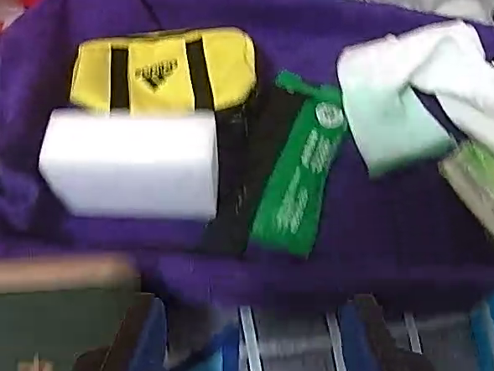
**With y measured upward from the image's bottom edge, which of the white sponge block located at (105, 164) or the yellow pouch located at (189, 69) comes first when sorting by y descending?
1: the white sponge block
2: the yellow pouch**
2: the yellow pouch

**In a frame centered on the yellow pouch located at (189, 69) with image x pointing right, is the x coordinate of the white sponge block located at (105, 164) positive or negative?
1: positive
2: negative**
2: negative

**Scanning sideways across the image, starting from which edge, right or left, would the white sponge block located at (105, 164) turn up later?
1: right
2: left**
1: right

